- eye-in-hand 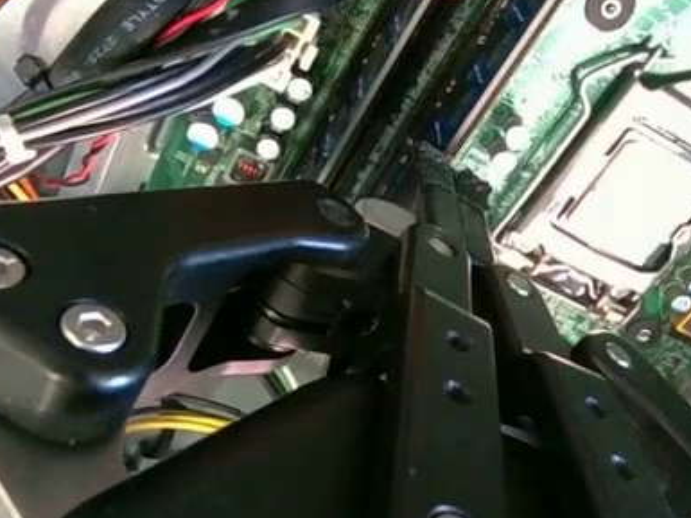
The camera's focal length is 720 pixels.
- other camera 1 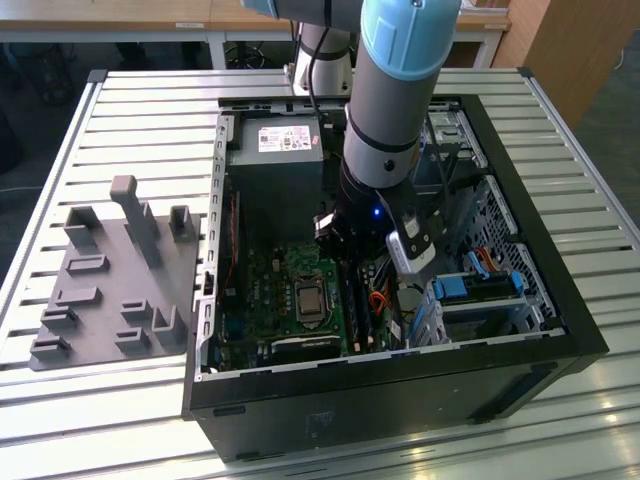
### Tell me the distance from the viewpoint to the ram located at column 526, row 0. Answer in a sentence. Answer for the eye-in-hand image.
From where the picture was taken, the ram located at column 526, row 0 is about 6.1 in away.

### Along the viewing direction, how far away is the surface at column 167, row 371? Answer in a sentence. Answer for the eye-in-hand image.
The range from the camera to the surface at column 167, row 371 is 3.8 in.

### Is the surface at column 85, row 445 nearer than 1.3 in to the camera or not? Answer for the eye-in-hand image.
nope

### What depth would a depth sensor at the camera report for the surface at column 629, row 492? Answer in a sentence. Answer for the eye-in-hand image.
Along the camera's viewing axis, the surface at column 629, row 492 is 3.0 in out.

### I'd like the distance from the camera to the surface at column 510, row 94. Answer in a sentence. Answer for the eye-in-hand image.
Along the camera's viewing axis, the surface at column 510, row 94 is 7.0 in out.

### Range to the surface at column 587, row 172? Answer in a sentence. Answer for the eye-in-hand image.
Measured from the camera, the surface at column 587, row 172 is 7.3 in away.

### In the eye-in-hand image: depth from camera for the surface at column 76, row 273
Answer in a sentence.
Measured from the camera, the surface at column 76, row 273 is 3.1 in away.

